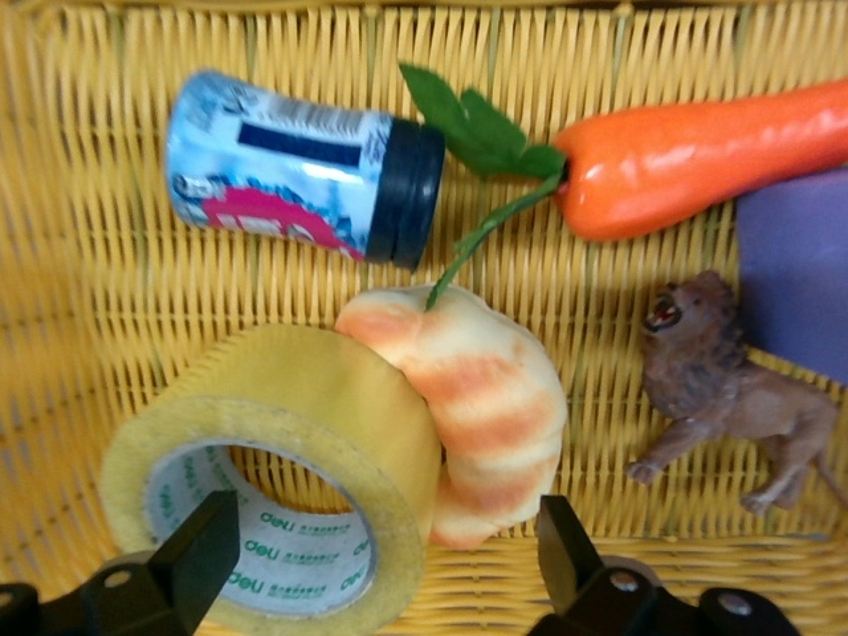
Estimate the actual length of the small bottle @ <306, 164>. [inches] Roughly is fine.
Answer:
about 3 inches
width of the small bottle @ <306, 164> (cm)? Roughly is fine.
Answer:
about 4 centimetres
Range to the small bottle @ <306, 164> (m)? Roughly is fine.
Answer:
about 0.15 metres
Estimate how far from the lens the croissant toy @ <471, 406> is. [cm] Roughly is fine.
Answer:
about 18 centimetres
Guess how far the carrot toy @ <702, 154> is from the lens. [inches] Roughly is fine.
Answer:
about 6 inches
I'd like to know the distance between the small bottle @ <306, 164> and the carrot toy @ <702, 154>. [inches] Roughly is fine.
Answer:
about 5 inches
